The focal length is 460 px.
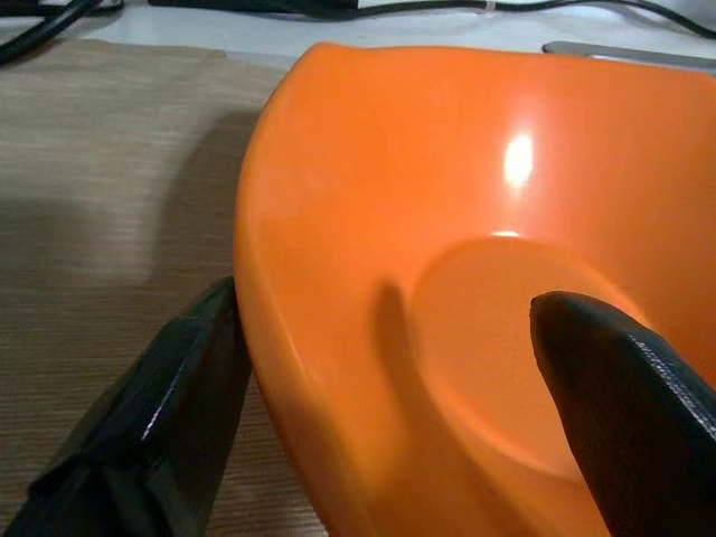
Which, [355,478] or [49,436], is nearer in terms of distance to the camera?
[355,478]

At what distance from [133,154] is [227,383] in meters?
0.140

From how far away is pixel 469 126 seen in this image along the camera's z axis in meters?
0.165

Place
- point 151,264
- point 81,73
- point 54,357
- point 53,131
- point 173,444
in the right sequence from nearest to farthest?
point 173,444
point 54,357
point 151,264
point 53,131
point 81,73

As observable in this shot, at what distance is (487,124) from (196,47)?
173 mm

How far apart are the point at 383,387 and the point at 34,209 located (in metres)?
0.136

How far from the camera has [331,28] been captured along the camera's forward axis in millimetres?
295

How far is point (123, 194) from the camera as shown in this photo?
0.166 m

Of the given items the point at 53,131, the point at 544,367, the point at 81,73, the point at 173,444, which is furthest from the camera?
the point at 81,73

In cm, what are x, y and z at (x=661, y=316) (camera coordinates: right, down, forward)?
(10.9, 1.7, 16.5)

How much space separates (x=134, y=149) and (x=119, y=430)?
15.6cm

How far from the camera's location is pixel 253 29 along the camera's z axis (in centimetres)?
27.7

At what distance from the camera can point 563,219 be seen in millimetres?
177

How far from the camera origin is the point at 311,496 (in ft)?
0.227

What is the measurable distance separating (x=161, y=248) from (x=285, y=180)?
7.1cm

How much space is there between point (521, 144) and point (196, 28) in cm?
21.0

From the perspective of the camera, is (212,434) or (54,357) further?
(54,357)

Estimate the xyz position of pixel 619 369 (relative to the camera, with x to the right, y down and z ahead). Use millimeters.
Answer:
(41, 16, 71)

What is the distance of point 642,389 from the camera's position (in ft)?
0.219

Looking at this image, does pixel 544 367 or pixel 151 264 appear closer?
pixel 544 367

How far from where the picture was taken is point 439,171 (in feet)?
0.533

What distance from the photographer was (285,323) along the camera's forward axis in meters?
0.080

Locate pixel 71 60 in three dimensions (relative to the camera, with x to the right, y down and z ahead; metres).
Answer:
(-0.142, -0.101, 0.215)
